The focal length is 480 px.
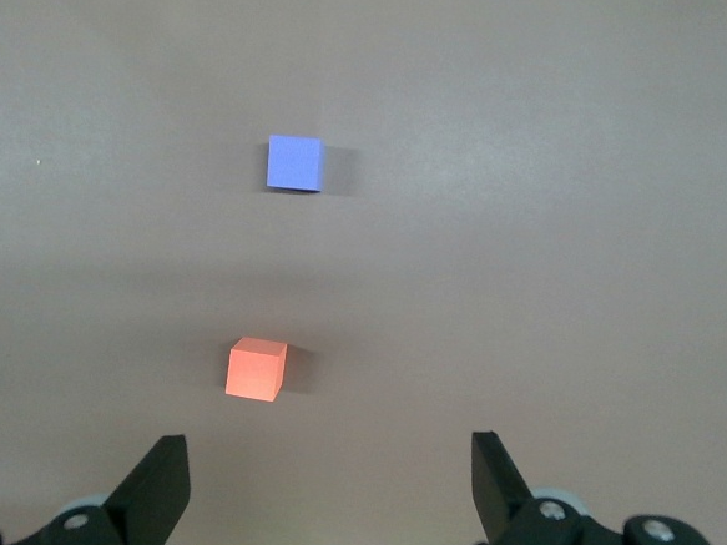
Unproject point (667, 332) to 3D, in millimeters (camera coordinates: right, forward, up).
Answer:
(412, 649, -81)

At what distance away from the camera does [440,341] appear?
65.9 centimetres

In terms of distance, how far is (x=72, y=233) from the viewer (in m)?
0.65

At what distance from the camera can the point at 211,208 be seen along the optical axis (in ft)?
2.10

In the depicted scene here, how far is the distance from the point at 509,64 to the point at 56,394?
0.77 meters

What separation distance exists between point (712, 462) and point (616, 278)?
0.988 ft

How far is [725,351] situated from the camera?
2.136 ft

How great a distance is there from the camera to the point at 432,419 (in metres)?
0.68

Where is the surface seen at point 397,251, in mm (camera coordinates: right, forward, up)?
(45, 643, 28)

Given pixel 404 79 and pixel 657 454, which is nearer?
pixel 404 79

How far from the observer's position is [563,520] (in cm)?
10.1

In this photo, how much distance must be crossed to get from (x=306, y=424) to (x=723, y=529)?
24.17 inches

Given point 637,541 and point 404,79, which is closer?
point 637,541

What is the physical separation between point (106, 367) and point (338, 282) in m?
0.35

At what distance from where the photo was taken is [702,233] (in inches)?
24.76

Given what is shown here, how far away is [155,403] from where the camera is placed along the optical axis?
682 millimetres

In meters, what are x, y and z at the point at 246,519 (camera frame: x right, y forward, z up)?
(-0.172, 0.706, -0.361)

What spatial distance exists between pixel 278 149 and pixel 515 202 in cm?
31.0

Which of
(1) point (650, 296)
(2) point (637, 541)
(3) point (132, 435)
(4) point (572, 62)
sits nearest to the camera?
(2) point (637, 541)

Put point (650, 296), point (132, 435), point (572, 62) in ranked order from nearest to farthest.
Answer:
point (572, 62), point (650, 296), point (132, 435)

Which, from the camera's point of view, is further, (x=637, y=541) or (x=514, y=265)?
(x=514, y=265)

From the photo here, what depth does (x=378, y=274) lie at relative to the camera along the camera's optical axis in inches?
25.50

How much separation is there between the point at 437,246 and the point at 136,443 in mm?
511
